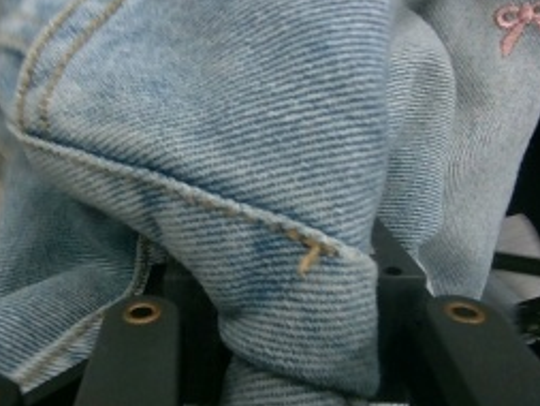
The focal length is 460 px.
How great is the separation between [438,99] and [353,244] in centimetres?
6.6

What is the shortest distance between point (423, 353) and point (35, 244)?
0.263 ft

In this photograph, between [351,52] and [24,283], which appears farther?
[24,283]

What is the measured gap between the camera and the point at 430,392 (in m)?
0.068

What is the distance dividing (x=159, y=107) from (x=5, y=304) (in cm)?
5.2

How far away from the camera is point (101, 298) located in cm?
9.4

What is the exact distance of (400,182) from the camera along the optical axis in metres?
0.115

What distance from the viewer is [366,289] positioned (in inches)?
2.82

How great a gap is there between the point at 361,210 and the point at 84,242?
61 mm

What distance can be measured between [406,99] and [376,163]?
1.96 inches

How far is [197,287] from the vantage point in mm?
78

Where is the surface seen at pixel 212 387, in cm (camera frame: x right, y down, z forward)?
(-1.0, 3.2, 7.8)

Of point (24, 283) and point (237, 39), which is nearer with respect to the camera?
point (237, 39)

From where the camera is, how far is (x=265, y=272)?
7.0cm

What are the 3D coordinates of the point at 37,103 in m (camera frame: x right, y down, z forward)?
(-0.041, -0.018, 0.079)

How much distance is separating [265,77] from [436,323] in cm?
4.4

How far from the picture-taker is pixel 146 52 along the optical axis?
0.078m

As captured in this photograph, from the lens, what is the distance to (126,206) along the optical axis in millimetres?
75

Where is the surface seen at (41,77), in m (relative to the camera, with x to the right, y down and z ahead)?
(-0.041, -0.023, 0.081)

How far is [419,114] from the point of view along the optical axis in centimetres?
11.8

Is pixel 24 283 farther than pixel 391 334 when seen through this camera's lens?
Yes
